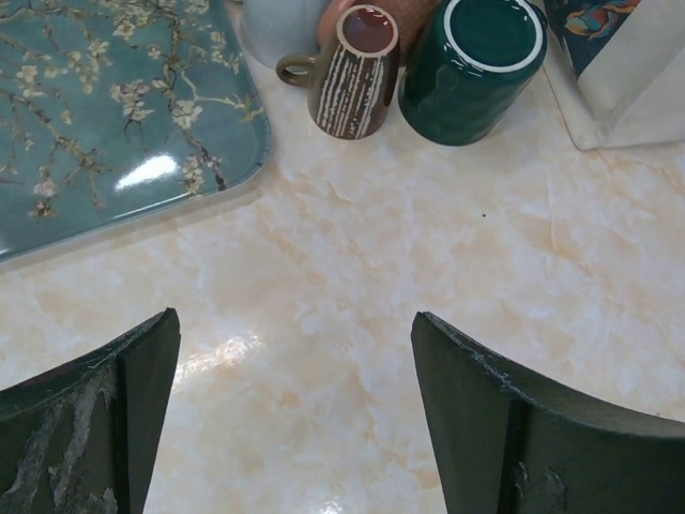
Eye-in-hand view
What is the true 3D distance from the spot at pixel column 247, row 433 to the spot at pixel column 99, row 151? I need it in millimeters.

237 millimeters.

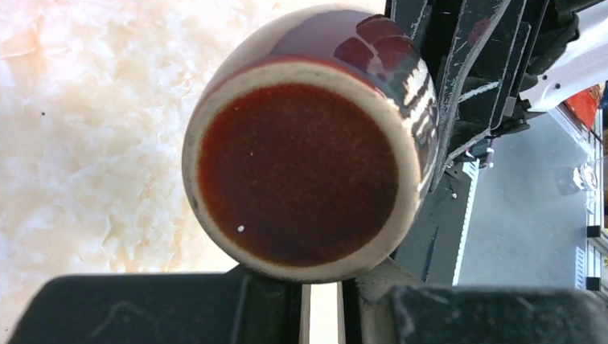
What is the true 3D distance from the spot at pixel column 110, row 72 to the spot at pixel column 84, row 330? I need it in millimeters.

383 millimeters.

